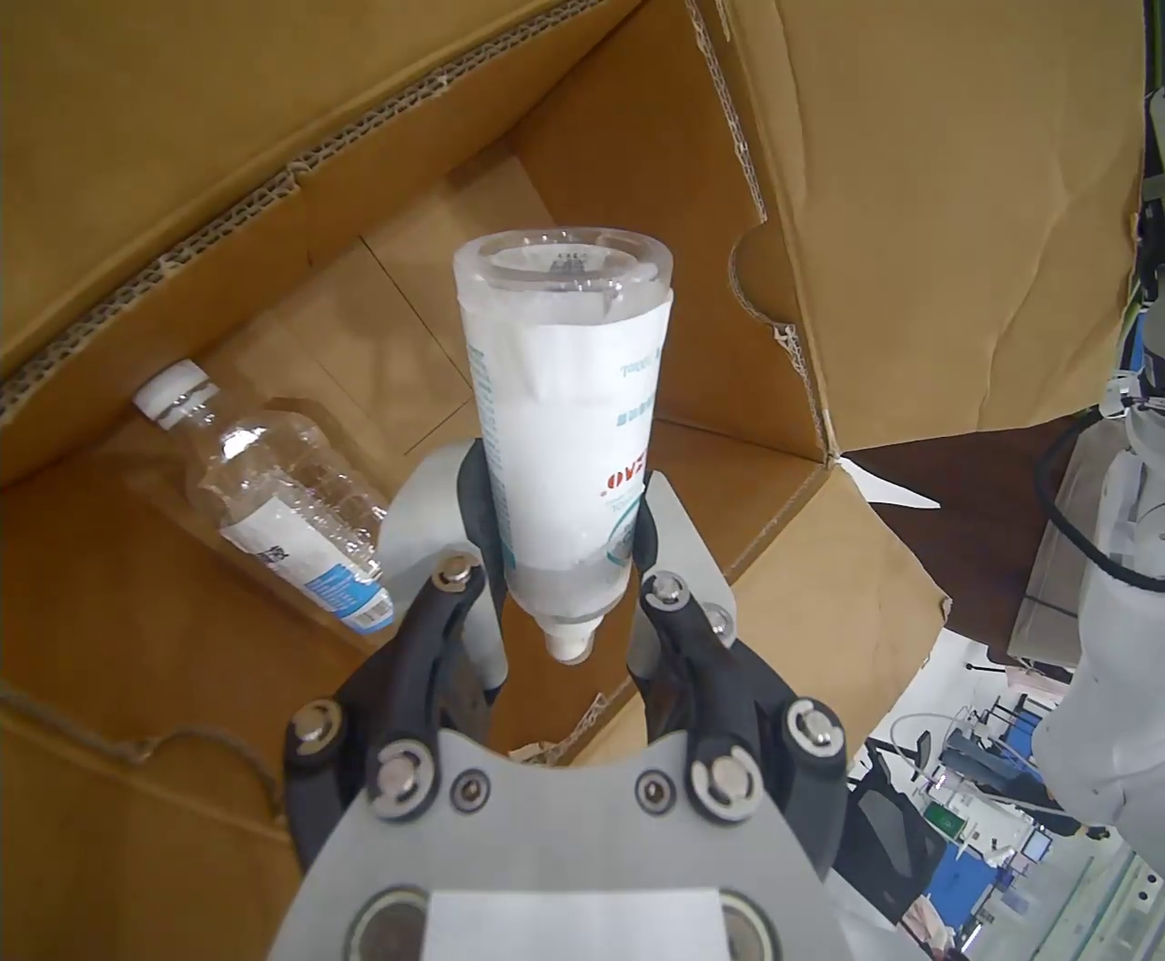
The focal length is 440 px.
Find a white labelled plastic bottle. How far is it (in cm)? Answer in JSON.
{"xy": [564, 383], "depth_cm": 8.2}
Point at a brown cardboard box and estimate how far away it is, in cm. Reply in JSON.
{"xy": [228, 119], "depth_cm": 8.0}
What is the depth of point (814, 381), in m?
0.22
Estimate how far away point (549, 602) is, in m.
0.12
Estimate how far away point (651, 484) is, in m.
0.12
